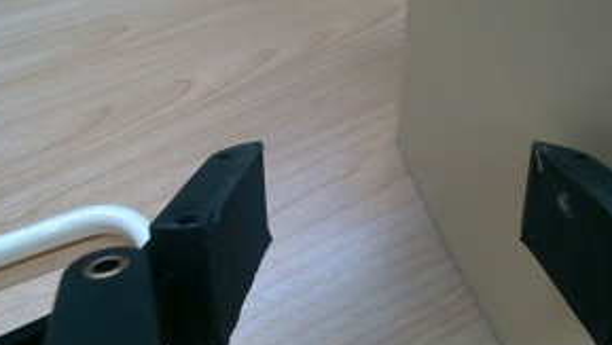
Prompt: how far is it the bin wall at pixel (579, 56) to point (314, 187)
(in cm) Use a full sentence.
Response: Measured point to point, the bin wall at pixel (579, 56) and point (314, 187) are 13.8cm apart.

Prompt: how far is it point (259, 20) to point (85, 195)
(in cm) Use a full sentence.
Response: Measured point to point, point (259, 20) and point (85, 195) are 14.1cm apart.

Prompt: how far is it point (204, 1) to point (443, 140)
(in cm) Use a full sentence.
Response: Measured point to point, point (204, 1) and point (443, 140) are 19.6cm apart.

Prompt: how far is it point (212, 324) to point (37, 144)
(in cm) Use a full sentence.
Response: Measured point to point, point (212, 324) and point (37, 144) are 19.4cm apart.

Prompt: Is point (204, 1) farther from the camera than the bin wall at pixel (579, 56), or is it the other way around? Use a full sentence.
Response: Between point (204, 1) and the bin wall at pixel (579, 56), the greater distance from the camera belongs to point (204, 1).

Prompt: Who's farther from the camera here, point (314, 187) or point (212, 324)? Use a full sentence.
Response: Between point (212, 324) and point (314, 187), the one that lies farther from the camera is point (314, 187).

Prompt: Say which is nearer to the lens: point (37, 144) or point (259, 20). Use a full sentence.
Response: Of point (37, 144) and point (259, 20), the shallower in depth is point (37, 144).

